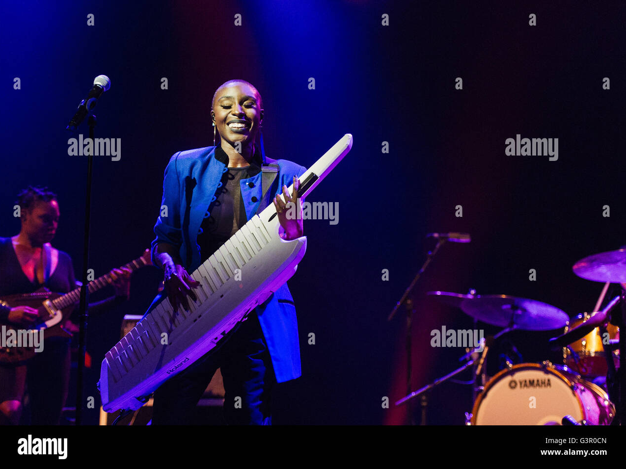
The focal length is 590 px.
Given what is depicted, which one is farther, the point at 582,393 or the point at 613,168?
the point at 613,168

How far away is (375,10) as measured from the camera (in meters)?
4.93

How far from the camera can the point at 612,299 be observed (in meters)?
3.47

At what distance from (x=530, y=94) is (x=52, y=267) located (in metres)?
4.28

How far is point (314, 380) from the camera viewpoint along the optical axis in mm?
5102

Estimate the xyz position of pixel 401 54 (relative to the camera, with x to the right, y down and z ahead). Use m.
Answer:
(0.75, -1.52, 4.98)

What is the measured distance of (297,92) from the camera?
4894 millimetres

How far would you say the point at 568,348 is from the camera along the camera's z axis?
15.6 feet

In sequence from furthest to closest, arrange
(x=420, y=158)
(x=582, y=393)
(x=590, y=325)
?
(x=420, y=158) > (x=582, y=393) > (x=590, y=325)

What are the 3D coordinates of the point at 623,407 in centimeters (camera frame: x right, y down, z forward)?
(168, 94, 319)

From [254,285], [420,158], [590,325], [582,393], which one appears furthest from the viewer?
[420,158]

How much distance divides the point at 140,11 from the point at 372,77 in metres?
2.02

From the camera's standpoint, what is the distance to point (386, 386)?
5188 millimetres

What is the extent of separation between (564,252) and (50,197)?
449cm

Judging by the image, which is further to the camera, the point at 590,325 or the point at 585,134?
the point at 585,134

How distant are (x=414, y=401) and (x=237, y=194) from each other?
318 cm

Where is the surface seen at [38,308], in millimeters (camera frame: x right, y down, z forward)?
(-2177, 586, 4669)

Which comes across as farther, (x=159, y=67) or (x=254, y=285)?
(x=159, y=67)

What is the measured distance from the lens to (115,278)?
4.75m

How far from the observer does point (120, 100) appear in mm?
4912

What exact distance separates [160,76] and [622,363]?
3962 mm

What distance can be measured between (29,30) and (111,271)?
221 cm

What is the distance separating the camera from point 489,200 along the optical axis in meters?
5.30
